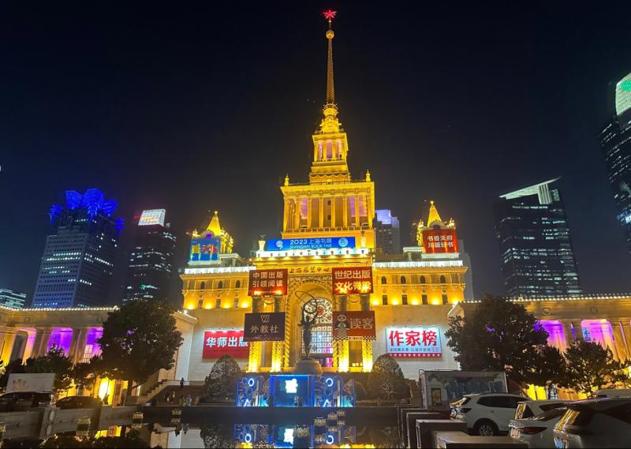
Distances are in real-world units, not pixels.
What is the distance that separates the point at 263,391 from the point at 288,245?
27.0m

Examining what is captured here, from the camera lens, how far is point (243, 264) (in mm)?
69312

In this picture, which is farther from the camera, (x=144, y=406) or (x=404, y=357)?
(x=404, y=357)

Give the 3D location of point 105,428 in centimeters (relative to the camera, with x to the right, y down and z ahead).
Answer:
(-1128, 1092, 2069)

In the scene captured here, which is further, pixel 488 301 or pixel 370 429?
pixel 488 301

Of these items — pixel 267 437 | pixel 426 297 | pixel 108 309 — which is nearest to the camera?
pixel 267 437

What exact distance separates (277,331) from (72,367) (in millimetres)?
20861

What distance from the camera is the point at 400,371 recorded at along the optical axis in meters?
35.4

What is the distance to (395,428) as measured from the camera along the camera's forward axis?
67.3 feet

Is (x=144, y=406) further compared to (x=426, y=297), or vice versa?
(x=426, y=297)

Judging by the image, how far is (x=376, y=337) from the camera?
5088cm

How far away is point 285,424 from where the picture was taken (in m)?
22.5

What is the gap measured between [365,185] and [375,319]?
24917 millimetres

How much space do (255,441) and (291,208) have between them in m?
53.6

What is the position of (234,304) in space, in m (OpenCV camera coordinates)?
(-12.90, 12.84, 61.50)

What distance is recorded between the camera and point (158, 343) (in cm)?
3488

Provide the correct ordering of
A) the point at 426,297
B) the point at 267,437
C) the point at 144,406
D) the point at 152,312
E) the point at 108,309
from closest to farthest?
the point at 267,437
the point at 144,406
the point at 152,312
the point at 108,309
the point at 426,297

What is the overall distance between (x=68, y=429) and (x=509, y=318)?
31334 millimetres

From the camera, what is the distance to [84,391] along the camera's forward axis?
41.9 m

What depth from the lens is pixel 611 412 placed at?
8.03 meters

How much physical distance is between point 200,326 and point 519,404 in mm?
48204

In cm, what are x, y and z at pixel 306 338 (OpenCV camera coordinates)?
(-85, 1077, 3631)

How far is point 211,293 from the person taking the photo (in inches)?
2456
